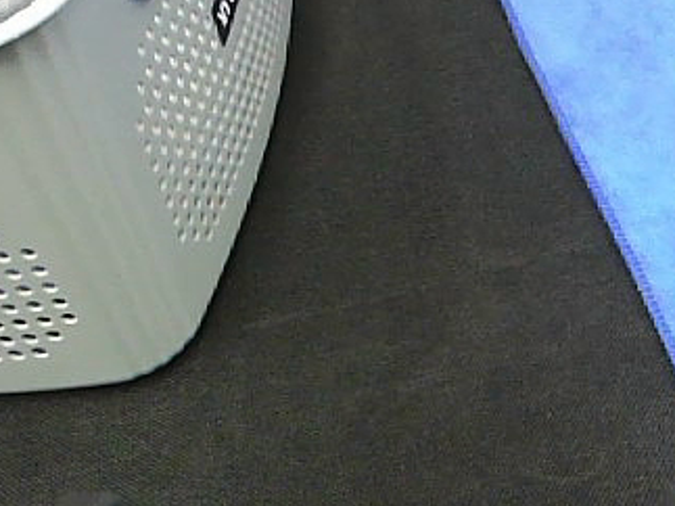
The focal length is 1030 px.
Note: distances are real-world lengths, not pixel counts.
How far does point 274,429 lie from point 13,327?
0.378 feet

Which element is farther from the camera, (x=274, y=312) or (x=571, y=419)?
(x=274, y=312)

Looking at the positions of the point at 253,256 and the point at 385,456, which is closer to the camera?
the point at 385,456

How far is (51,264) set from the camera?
402 mm

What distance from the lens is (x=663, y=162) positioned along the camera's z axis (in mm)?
508

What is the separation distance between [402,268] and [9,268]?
0.178m

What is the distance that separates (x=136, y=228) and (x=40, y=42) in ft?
0.302

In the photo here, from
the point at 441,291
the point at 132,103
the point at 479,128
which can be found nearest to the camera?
the point at 132,103

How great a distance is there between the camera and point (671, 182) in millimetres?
498

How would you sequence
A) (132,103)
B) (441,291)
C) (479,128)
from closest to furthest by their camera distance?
(132,103)
(441,291)
(479,128)

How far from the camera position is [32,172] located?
0.370 metres

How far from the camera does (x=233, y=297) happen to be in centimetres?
49.3

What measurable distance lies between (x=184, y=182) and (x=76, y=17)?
0.344 feet

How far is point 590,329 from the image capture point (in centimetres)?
44.6

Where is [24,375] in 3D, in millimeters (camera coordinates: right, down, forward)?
(-137, 54, 457)

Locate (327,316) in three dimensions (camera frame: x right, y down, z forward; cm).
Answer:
(-0.5, 3.0, 47.6)

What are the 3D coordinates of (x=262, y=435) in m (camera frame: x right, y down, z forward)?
(-0.032, 0.078, 0.437)

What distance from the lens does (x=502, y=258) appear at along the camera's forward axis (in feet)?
1.584

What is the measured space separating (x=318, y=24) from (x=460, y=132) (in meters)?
0.139

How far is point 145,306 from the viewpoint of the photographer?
0.436 m

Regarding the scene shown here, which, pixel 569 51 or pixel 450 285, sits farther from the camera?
pixel 569 51

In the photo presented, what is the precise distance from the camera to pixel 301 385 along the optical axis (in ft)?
1.481

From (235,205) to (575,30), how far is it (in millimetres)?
230
